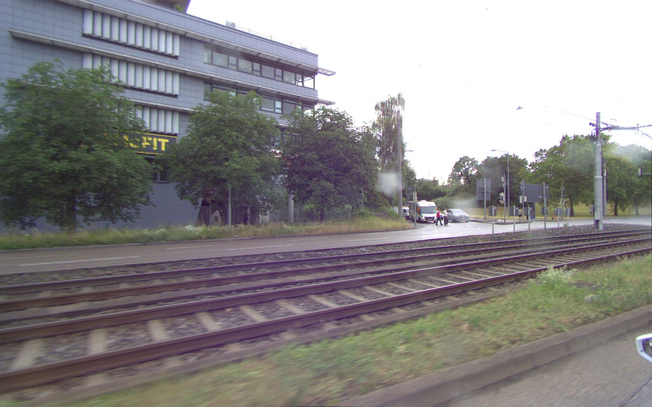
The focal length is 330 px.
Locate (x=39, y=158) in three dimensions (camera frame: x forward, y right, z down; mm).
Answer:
(15525, -13406, -2108)

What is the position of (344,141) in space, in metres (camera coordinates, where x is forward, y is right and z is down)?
(26.63, 1.30, -4.93)

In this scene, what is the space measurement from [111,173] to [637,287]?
1973 centimetres

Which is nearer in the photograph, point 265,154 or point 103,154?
point 103,154

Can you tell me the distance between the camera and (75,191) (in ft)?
56.8

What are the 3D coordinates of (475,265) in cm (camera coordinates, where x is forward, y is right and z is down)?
(895, 395, 153)

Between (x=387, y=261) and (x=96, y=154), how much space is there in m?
15.6

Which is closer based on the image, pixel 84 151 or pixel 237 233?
pixel 84 151

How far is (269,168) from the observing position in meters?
22.7

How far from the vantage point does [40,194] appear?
53.6 ft

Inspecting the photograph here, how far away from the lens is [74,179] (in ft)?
55.6

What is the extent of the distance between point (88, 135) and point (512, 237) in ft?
71.9

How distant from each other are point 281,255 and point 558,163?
7167 centimetres

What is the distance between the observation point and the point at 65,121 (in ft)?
54.6

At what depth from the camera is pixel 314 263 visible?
9.63 metres

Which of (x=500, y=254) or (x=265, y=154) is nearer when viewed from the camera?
(x=500, y=254)

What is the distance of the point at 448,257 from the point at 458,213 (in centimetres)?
3696

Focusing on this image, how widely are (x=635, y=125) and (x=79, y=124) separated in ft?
117

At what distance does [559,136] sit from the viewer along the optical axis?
233ft

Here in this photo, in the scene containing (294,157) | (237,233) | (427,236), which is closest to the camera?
(427,236)

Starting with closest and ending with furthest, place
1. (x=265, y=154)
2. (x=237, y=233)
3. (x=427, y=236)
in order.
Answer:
(x=427, y=236) → (x=237, y=233) → (x=265, y=154)

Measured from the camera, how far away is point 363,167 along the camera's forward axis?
27.0 m

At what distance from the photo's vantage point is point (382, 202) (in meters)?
44.2
